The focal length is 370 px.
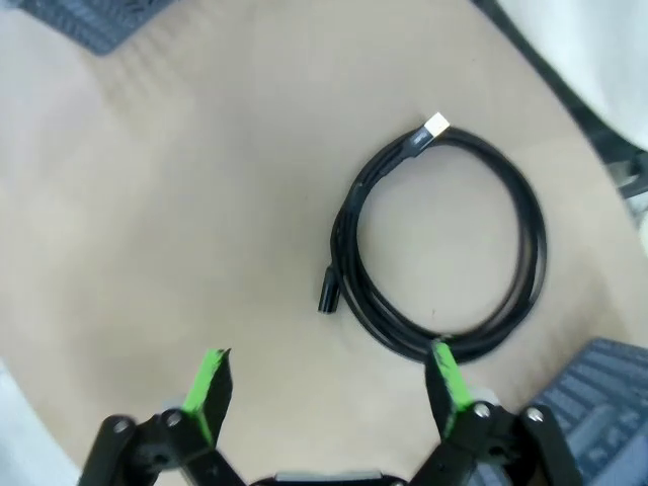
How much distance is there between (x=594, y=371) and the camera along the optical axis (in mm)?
223

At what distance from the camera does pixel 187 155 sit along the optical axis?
266mm

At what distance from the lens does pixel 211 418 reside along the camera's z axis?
0.11 metres

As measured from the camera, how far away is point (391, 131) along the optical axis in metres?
0.26

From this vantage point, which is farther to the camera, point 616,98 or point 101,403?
point 101,403

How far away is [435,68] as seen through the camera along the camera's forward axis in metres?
0.26

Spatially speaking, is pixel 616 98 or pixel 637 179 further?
pixel 637 179

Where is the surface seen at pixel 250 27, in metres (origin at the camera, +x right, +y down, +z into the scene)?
(-0.062, -0.186, 0.263)

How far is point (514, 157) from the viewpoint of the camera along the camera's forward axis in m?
0.26

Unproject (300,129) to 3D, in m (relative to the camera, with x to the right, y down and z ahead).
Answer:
(-0.018, -0.091, 0.264)

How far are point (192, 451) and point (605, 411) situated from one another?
10.00 inches

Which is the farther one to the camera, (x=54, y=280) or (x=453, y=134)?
(x=54, y=280)

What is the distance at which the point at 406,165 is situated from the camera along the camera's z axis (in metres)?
0.26

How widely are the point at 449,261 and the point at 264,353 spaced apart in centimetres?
15.5

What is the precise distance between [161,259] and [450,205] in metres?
0.23

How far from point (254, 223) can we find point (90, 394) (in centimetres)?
22.9

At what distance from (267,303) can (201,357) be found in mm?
71

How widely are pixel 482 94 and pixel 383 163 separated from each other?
0.360 ft

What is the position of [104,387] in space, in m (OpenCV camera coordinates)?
(-0.199, 0.124, 0.274)

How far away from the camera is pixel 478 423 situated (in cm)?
8.6

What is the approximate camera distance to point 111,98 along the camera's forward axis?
266 mm
